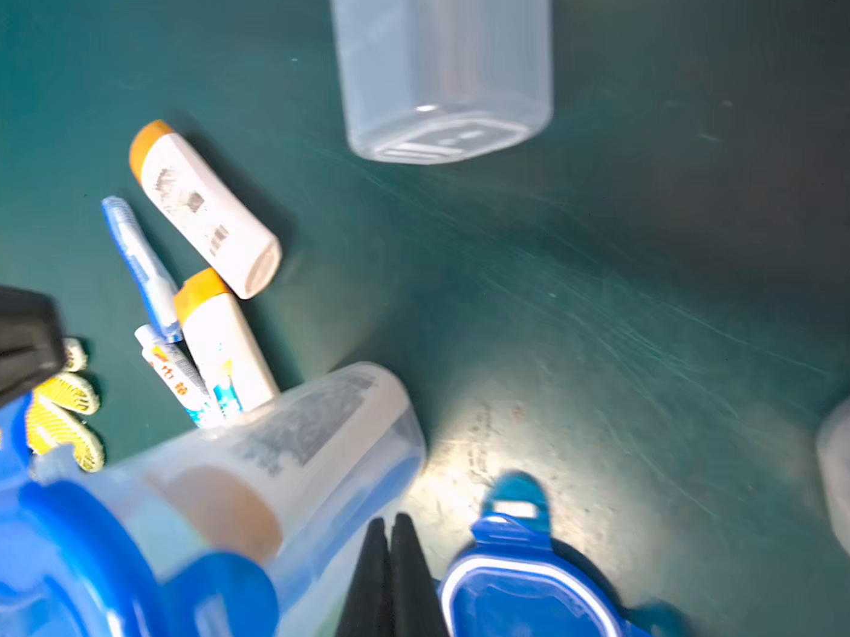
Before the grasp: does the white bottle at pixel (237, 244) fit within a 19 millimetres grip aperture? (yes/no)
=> no
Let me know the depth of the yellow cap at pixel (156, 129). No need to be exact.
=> 247 millimetres
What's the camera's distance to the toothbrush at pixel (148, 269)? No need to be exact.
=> 272 millimetres
